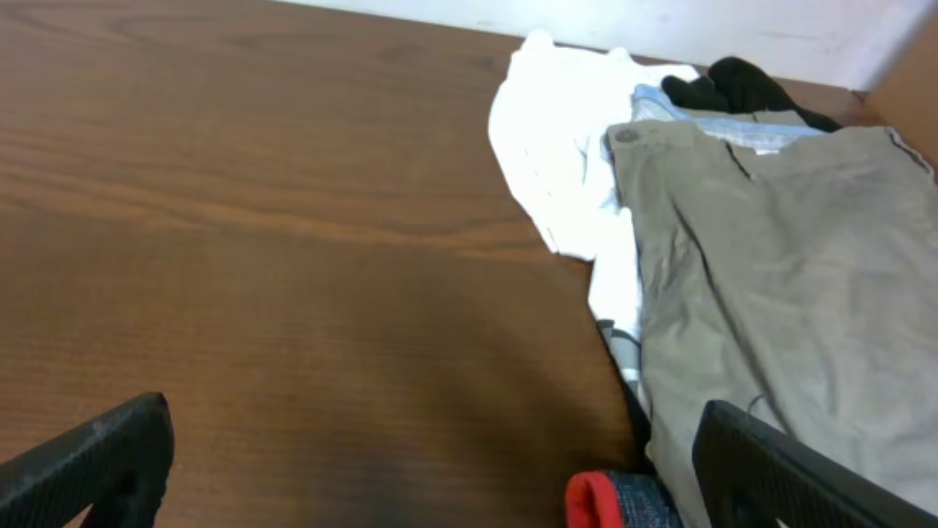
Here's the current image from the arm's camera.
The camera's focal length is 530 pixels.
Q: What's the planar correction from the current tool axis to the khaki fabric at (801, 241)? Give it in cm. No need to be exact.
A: Move the gripper 21 centimetres to the right and 5 centimetres down.
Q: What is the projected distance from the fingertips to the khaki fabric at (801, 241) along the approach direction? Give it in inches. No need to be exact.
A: Close to 8 inches.
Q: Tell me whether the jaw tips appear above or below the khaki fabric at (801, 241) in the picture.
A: In the picture, the jaw tips are below the khaki fabric at (801, 241).
